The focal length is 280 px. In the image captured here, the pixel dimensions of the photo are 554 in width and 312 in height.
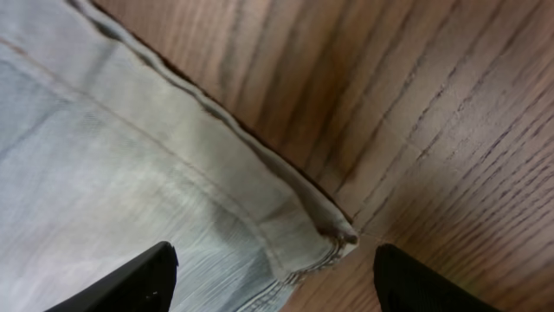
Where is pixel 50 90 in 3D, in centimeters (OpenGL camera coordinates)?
(-9.7, 2.8, -12.0)

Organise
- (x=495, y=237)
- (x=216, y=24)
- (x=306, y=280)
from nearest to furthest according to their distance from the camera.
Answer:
1. (x=216, y=24)
2. (x=495, y=237)
3. (x=306, y=280)

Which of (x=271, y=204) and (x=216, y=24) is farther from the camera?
(x=271, y=204)

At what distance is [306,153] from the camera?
116mm

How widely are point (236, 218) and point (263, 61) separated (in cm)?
7.2

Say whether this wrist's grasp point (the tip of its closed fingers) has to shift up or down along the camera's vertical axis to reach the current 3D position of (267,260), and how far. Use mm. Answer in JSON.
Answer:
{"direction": "down", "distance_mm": 18}

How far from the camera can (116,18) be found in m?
0.104

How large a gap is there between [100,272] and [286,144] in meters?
0.139

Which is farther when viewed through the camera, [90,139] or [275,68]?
[90,139]

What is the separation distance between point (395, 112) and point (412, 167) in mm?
25

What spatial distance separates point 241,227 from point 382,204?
65 mm

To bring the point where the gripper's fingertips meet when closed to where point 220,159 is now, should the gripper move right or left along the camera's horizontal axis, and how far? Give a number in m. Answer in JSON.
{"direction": "left", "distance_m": 0.023}

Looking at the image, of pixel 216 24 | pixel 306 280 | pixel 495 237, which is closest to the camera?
pixel 216 24

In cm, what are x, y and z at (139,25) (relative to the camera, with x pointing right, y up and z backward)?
(-5.0, 4.8, -10.4)

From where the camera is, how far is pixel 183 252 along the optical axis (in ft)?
0.479

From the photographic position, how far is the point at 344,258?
0.137 metres

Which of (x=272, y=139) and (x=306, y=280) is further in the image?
(x=306, y=280)

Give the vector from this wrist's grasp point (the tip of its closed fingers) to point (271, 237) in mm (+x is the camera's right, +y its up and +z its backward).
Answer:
(-1, -5, -40)

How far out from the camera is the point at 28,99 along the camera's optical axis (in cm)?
12.3

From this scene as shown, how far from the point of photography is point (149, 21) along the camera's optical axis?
0.103 m

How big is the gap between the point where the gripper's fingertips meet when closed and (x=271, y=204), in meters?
0.034

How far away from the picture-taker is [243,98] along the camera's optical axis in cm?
11.0

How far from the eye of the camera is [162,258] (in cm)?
8.4

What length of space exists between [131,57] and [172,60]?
1.6 centimetres

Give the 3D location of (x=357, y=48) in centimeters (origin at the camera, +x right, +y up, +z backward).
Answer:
(2.9, 3.7, -9.7)

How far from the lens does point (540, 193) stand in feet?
0.360
